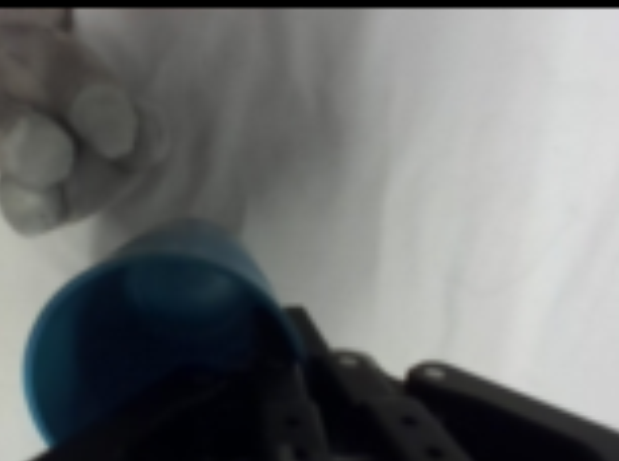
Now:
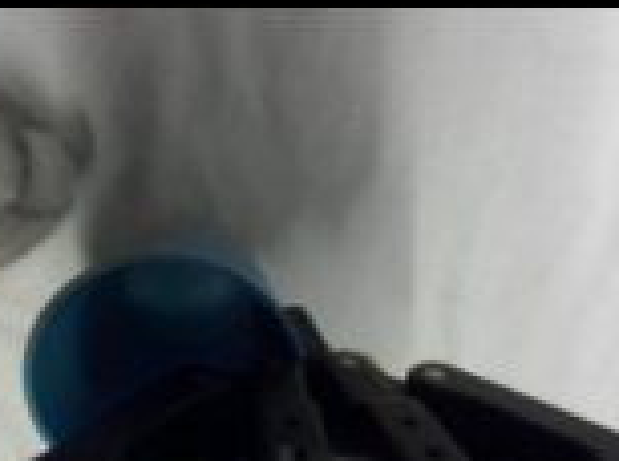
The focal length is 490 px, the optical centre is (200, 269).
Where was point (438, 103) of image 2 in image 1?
[459, 112]
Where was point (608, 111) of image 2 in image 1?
[595, 133]
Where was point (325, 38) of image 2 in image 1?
[373, 49]
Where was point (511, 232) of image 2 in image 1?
[509, 227]
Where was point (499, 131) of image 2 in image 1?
[506, 141]
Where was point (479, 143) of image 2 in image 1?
[489, 149]
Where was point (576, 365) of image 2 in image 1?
[552, 347]
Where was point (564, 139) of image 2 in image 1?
[558, 153]
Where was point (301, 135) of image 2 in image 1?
[344, 128]
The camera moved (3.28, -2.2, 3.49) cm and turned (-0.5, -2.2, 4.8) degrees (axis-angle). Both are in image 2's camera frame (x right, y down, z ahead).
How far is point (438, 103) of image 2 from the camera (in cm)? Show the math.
Same point in image 1: (459, 112)
Lens distortion: small
Without the rotation = (459, 112) rotated by (0.5, 2.2, -4.8) degrees = (470, 81)
Parallax in x = 470 − 438 = 32 px
Pixels from centre = 470 − 200 = 270 px
Depth = (focal length × move right − pixels from centre × move ahead) ÷ parallax = (490 × 3.28 − 270 × 3.49) ÷ 32 = (1607.2 − 942.3) ÷ 32 = 664.9 ÷ 32 = 20.8 cm
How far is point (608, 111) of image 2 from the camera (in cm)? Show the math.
Same point in image 1: (595, 133)
Lens distortion: small
Without the rotation = (595, 133) rotated by (0.5, 2.2, -4.8) degrees = (615, 89)
Parallax in y = 89 − 111 = -22 px
Pixels from centre = 89 − 269 = -180 px
Depth = (focal length × move down − pixels from centre × move ahead) ÷ parallax = (490 × (-2.2) − (-180) × 3.49) ÷ (-22) = (-1078 − (-628.2)) ÷ (-22) = -449.8 ÷ (-22) = 20.4 cm
